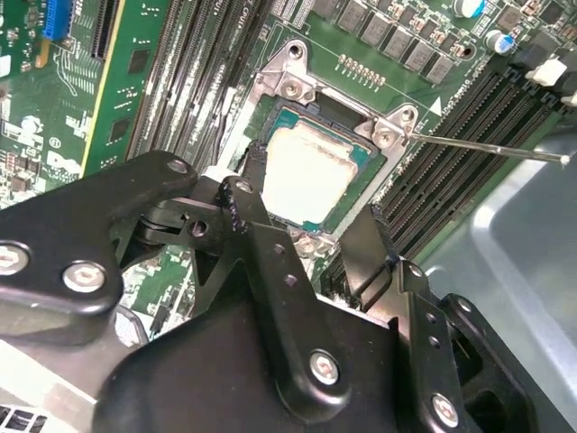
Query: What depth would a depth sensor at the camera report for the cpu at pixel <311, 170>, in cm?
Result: 16.5 centimeters
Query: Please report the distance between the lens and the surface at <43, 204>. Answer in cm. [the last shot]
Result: 6.8 centimeters
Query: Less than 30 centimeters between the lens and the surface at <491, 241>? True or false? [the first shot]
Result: True
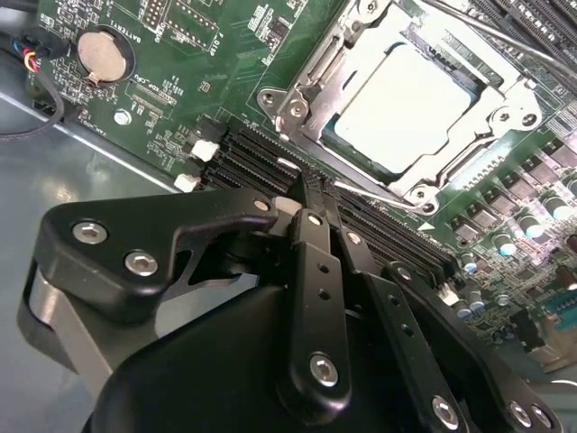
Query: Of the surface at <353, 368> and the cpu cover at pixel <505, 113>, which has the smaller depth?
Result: The surface at <353, 368>
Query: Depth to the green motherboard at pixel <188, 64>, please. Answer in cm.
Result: 14.9 centimeters
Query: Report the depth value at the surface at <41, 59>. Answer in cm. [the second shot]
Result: 15.3 centimeters
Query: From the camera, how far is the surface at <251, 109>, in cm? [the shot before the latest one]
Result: 15.6 centimeters
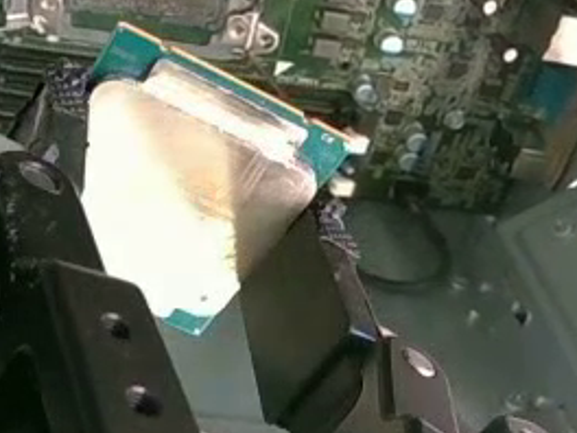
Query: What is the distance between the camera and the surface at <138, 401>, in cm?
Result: 7.8 centimeters
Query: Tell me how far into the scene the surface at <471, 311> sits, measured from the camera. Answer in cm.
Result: 33.0 centimeters
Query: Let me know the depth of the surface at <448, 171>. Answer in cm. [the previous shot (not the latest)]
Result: 16.0 centimeters
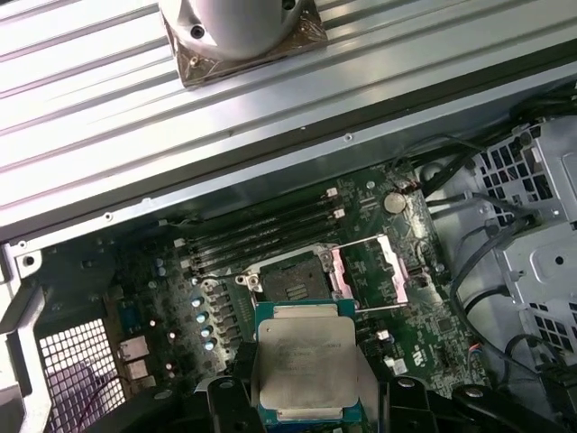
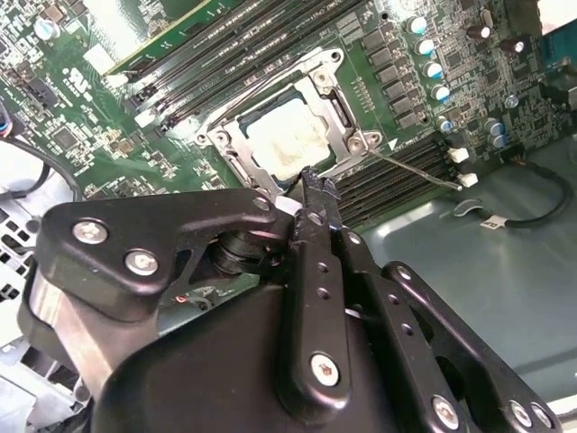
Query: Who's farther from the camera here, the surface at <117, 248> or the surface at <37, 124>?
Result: The surface at <37, 124>
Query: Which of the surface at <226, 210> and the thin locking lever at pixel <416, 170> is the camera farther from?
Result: The thin locking lever at pixel <416, 170>
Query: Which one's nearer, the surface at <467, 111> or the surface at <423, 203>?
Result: The surface at <467, 111>
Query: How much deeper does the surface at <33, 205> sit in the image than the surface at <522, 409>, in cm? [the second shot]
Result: 7.5 centimeters
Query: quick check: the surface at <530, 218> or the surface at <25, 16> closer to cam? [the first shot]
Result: The surface at <25, 16>
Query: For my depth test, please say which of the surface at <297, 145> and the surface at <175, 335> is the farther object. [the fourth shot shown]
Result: The surface at <175, 335>
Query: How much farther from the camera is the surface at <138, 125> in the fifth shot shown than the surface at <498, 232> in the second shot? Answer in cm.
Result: 3.9 centimeters
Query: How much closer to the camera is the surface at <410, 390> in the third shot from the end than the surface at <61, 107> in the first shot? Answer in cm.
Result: 4.3 centimeters
